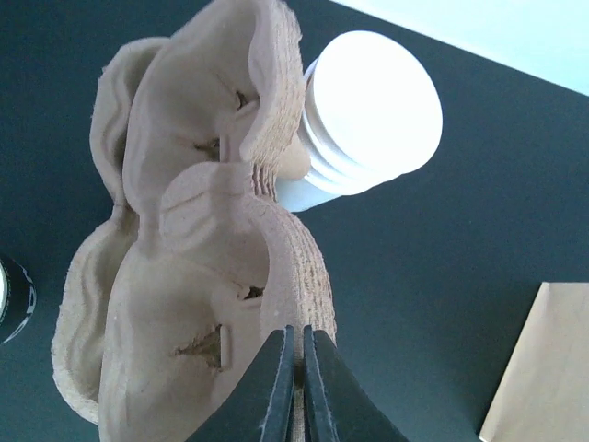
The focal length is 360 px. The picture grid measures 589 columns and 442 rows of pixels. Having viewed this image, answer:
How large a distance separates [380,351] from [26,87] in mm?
389

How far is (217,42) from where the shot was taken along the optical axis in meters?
0.172

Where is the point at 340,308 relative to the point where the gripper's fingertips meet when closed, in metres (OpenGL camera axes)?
(0.042, -0.048, -0.251)

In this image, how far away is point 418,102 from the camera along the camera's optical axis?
0.220 m

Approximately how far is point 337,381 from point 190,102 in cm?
16.7

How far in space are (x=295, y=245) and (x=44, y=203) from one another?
0.257 m

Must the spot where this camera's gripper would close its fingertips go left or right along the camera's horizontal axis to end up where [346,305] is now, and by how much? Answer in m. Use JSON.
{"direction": "right", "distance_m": 0.049}

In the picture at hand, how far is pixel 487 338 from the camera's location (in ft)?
1.319

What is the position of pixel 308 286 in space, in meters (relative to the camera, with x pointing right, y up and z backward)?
(0.004, -0.019, -0.108)

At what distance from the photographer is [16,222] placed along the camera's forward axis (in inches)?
10.60

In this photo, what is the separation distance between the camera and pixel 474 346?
1.289 ft

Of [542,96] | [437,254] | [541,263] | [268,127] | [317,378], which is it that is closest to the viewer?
[317,378]

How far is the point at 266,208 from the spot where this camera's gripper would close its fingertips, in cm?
5.0

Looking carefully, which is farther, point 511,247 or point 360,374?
point 511,247

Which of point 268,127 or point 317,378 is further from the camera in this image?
point 268,127

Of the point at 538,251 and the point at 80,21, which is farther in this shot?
the point at 538,251

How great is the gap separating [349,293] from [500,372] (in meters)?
0.206

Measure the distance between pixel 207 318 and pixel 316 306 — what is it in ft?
0.264

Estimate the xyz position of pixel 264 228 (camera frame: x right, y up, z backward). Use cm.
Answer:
(-1.0, -0.2, -12.4)

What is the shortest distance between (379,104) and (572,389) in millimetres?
344

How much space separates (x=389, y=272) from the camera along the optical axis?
375 millimetres

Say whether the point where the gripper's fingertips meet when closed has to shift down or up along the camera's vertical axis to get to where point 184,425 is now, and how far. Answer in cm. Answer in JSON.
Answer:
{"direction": "down", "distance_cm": 4.8}

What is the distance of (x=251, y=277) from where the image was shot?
6.12 inches

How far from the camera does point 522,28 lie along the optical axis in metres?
0.455

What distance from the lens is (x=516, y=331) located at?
1.376 ft

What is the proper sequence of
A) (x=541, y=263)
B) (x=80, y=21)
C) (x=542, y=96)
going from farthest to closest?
(x=542, y=96), (x=541, y=263), (x=80, y=21)

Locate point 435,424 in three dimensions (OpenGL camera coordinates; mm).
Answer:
(140, -200, -357)
